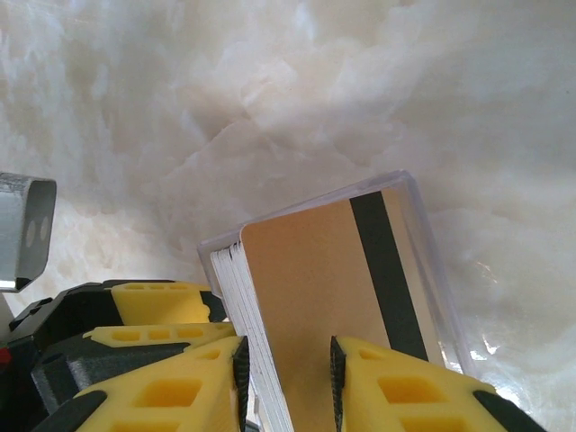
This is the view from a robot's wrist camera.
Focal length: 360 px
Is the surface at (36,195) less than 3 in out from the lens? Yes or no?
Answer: No
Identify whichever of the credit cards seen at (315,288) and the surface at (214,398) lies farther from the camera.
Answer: credit cards seen at (315,288)
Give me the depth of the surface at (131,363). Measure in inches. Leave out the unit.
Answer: 4.6
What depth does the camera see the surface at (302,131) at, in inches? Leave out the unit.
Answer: 6.6
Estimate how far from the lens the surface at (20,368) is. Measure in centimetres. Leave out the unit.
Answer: 12.9
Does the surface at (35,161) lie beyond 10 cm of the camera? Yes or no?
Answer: Yes
